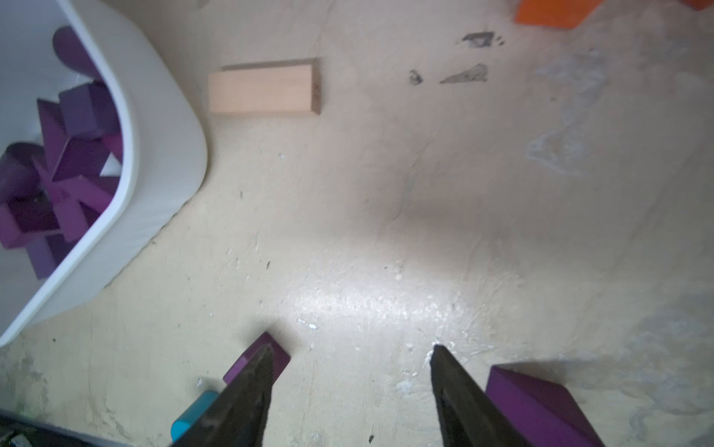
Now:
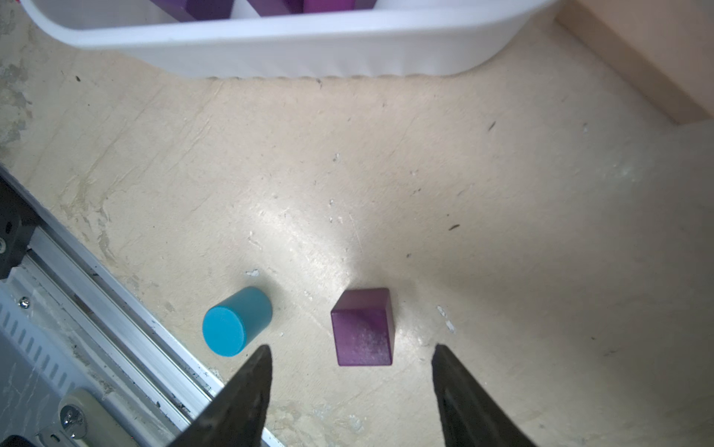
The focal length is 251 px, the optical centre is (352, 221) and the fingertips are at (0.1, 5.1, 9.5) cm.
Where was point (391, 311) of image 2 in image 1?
[279, 344]
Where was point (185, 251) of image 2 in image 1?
[160, 399]
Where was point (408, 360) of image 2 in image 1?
[311, 367]
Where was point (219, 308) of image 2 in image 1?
[177, 422]
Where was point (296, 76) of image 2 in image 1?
[137, 252]
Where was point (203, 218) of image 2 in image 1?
[155, 369]
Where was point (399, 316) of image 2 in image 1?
[286, 344]
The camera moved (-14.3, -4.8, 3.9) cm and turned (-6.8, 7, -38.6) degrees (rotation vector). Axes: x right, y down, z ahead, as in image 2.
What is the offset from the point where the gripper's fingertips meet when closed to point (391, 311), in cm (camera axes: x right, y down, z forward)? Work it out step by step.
Match in image 1: (279, 344)
Lens distortion: small
Without the rotation = (279, 344) rotated by (6.8, -7, 38.6) degrees = (196, 235)
Disparity in x = 196 - 391 = -195 px
Pixels from centre = 196 - 352 = -156 px
Depth = (focal length × move right - pixels from centre × move ahead) / disparity = (251 × (-14.3) - (-156) × 3.9) / (-195) = (-3589.3 - (-608.4)) / (-195) = -2980.9 / (-195) = 15.3 cm
Right of the camera ≈ 2.3 cm
Down from the camera ≈ 5.1 cm
Offset = (right, down, depth) - fingertips = (2.3, 5.1, 15.3) - (0.1, 5.1, 9.5) = (2.2, 0.0, 5.8) cm
Between the fingers? no
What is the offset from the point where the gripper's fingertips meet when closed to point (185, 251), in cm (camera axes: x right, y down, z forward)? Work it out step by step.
Match in image 1: (160, 399)
Lens distortion: small
Without the rotation = (160, 399) rotated by (6.8, -7, 38.6) degrees = (49, 202)
Disparity in x = 49 - 185 = -136 px
Pixels from centre = 49 - 352 = -303 px
Depth = (focal length × move right - pixels from centre × move ahead) / disparity = (251 × (-14.3) - (-303) × 3.9) / (-136) = (-3589.3 - (-1181.7)) / (-136) = -2407.6 / (-136) = 17.7 cm
Right of the camera ≈ -11.9 cm
Down from the camera ≈ 2.0 cm
Offset = (right, down, depth) - fingertips = (-11.9, 2.0, 17.7) - (0.1, 5.1, 9.5) = (-12.0, -3.1, 8.2) cm
Between the fingers? no
